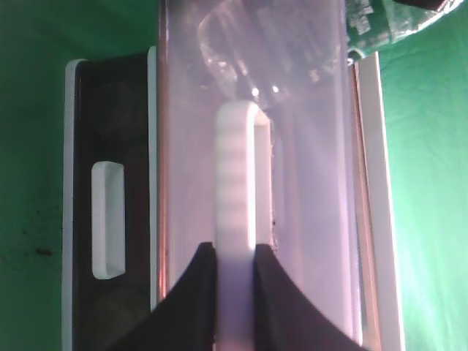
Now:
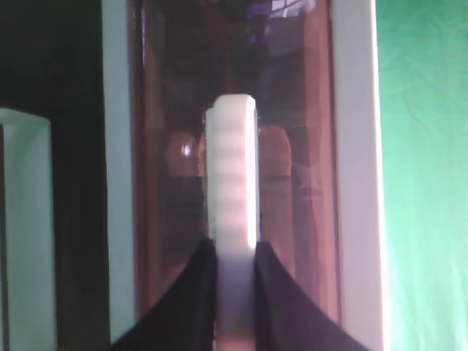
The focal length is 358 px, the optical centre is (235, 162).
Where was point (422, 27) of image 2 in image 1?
[433, 88]
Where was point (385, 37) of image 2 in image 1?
[406, 96]
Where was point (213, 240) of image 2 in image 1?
moved
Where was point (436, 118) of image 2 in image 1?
[448, 152]
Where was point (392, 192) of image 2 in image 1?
[418, 207]
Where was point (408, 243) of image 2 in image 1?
[433, 245]
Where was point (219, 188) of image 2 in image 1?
moved
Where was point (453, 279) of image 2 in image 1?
out of view
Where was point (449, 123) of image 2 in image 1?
[458, 156]
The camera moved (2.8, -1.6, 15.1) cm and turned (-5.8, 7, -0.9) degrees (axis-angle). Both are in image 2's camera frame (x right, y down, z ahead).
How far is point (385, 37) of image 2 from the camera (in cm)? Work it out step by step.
In image 1: (406, 96)
Lens distortion: small
With the camera's turn undone = (406, 96) rotated by (5.8, -7, 0.9) degrees = (359, 64)
Shift in y = 64 − 37 = 27 px
Pixels from centre = 64 − 162 = -98 px
Depth = (focal length × move down − pixels from centre × move ahead) / shift = (358 × (-1.6) − (-98) × 15.1) / 27 = (-572.8 − (-1479.8)) / 27 = 907 / 27 = 33.6 cm
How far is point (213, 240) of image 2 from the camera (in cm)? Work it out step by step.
In image 1: it moved, so can't triangulate
Estimated depth ≈ 10.9 cm
